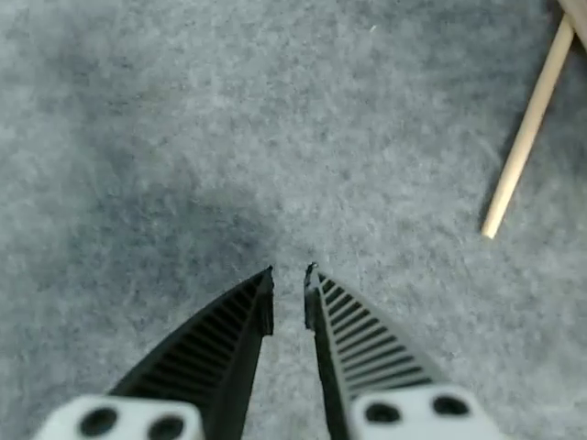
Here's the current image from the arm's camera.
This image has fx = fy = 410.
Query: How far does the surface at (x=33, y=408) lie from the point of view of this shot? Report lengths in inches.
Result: About 6.7 inches.
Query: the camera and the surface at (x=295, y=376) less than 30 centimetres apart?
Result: yes
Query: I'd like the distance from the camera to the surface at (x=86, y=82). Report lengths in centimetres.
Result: Approximately 17.7 centimetres.
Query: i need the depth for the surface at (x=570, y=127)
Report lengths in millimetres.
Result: It's 143 millimetres away.
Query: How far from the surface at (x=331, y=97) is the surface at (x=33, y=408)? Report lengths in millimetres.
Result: About 175 millimetres, straight-line.
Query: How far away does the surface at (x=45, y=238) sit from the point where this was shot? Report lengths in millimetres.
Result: Its depth is about 176 millimetres.
